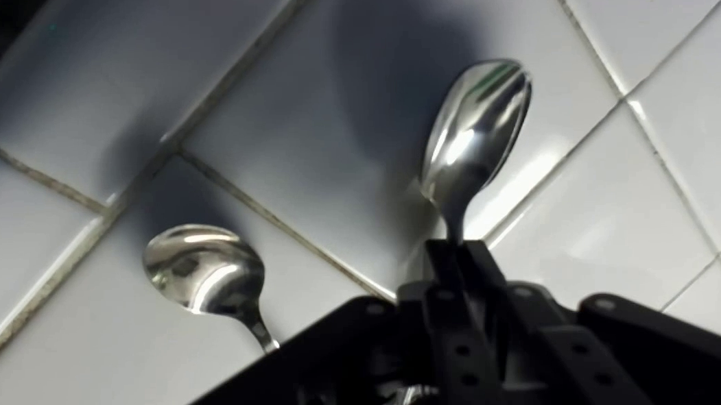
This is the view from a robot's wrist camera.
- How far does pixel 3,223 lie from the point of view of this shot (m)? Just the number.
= 0.134
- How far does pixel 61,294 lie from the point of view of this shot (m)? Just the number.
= 0.148
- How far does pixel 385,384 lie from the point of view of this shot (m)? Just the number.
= 0.122
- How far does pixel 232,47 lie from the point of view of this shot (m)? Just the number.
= 0.134
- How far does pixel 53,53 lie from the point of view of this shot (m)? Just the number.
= 0.124
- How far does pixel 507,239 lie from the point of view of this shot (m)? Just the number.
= 0.194
